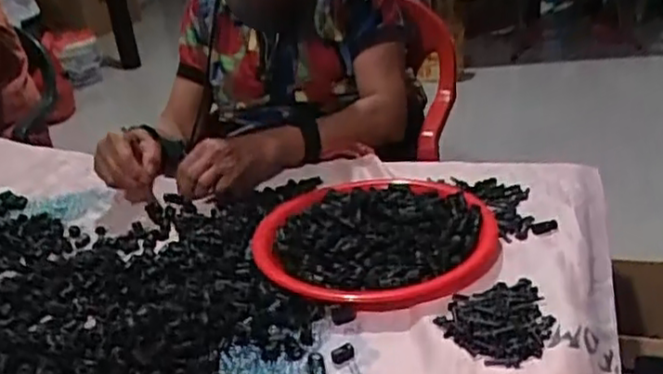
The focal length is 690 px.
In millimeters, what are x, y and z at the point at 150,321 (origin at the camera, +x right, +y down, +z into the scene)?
(-160, 119, 609)

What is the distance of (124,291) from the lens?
72.9 cm

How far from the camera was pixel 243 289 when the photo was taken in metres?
0.68

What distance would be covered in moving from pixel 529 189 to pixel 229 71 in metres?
0.58

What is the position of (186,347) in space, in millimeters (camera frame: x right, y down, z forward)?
(-125, 138, 591)

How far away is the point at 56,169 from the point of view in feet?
3.61

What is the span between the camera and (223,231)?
2.730 ft

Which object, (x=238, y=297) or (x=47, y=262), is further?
(x=47, y=262)

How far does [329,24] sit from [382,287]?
565mm

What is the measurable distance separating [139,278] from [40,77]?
103.7 cm

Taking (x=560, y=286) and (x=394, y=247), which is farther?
(x=394, y=247)

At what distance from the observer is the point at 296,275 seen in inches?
27.56

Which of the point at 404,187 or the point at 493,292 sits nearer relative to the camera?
the point at 493,292

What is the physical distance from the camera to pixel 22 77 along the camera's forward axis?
4.913ft

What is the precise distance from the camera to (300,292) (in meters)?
0.67

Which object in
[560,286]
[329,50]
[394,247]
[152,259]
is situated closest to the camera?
[560,286]

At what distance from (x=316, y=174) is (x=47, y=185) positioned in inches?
17.95

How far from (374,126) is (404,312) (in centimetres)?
50.5

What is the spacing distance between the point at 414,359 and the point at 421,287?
83 millimetres

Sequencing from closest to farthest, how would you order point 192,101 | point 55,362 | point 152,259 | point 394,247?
point 55,362
point 394,247
point 152,259
point 192,101

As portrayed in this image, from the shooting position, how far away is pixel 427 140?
1.15 meters

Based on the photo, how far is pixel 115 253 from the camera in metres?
0.82

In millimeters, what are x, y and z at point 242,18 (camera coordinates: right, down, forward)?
(-150, -285, 1160)
